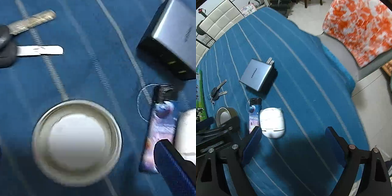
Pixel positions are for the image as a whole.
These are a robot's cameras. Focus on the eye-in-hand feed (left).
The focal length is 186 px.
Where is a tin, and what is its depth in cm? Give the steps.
Location: (77, 142)
Endpoints: (31, 143), (122, 143)
Size in the image = 122 - 31 = 91 px
Real size ≈ 7.6 cm
Distance = focal length × real size / size in the image = 186 × 7.6 / 91 = 15.5 cm
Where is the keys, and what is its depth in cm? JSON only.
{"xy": [1, 44], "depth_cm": 15.0}
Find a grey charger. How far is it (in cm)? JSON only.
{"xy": [175, 37], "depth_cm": 14.8}
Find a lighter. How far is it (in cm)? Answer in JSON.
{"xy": [160, 122], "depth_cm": 16.2}
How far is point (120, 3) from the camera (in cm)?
17.7
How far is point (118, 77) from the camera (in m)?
0.172
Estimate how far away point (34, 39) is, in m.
0.169
